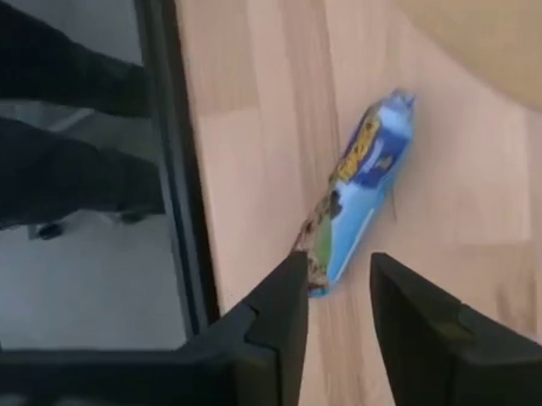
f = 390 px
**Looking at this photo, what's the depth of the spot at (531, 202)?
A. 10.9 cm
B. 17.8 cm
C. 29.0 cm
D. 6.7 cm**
B. 17.8 cm

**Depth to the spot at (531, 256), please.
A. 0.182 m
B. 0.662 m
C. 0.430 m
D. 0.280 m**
A. 0.182 m

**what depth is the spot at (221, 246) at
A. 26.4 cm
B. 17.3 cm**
A. 26.4 cm

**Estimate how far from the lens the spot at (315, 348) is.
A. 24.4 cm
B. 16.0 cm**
A. 24.4 cm

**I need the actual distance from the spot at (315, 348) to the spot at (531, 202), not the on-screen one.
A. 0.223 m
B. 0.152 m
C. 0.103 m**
B. 0.152 m

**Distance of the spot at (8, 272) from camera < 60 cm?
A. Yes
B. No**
B. No

